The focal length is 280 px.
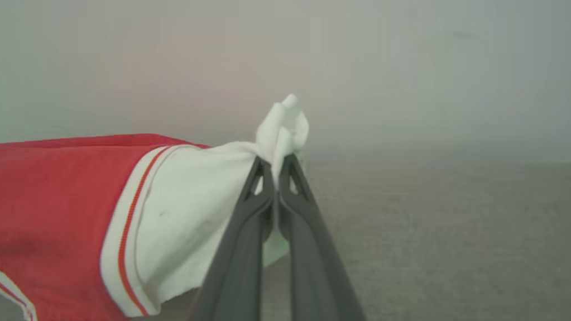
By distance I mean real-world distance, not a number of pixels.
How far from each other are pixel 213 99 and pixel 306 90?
0.436ft

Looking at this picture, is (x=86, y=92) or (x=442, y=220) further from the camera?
(x=86, y=92)

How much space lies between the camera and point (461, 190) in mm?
239

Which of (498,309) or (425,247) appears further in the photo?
(425,247)

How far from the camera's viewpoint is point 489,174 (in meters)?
0.251

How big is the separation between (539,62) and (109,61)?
1.795ft

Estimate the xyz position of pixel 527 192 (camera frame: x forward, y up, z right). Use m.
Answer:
(0.231, -0.027, 0.202)

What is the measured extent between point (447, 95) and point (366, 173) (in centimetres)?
18.3

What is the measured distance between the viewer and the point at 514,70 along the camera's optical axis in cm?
32.4

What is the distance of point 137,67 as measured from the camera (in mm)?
359

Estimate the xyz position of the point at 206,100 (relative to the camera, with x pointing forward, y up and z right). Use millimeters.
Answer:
(385, 87, -113)

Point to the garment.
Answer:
[29, 197]

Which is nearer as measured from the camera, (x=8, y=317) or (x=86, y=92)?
(x=8, y=317)

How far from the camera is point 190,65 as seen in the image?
1.153 ft

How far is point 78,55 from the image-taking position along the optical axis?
1.155ft

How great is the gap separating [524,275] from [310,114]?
0.277 meters

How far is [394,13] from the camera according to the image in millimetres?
295

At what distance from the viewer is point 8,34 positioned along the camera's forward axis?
13.29 inches
